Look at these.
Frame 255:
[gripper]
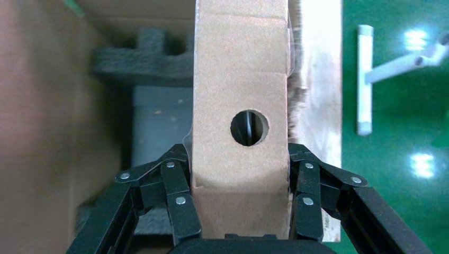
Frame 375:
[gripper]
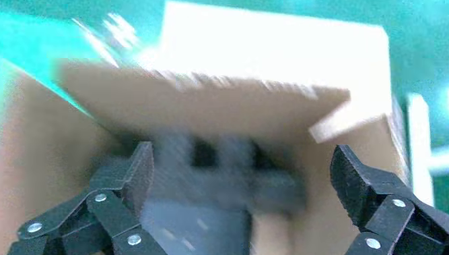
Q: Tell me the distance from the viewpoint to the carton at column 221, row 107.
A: around 0.261 m
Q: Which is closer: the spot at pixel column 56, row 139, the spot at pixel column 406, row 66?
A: the spot at pixel column 56, row 139
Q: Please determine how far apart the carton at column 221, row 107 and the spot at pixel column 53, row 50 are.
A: around 0.338 m
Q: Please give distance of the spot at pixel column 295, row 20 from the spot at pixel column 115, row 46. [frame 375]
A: around 0.287 m
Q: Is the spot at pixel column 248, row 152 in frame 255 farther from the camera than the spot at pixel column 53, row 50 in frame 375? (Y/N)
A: N
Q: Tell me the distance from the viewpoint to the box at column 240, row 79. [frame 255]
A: around 0.124 m
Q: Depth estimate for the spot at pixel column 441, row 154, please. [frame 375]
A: around 0.457 m
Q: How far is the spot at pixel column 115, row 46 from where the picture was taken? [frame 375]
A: around 0.459 m
